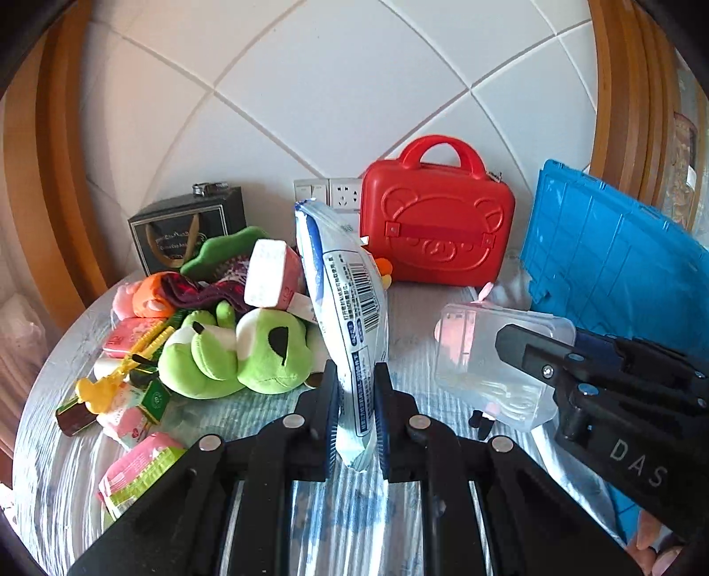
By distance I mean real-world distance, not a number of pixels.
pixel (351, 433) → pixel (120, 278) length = 954 millimetres
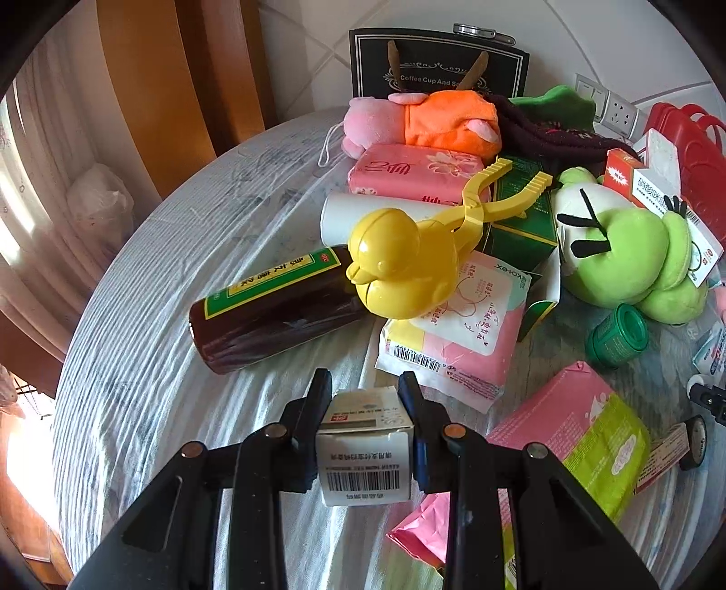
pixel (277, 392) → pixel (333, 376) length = 37 millimetres
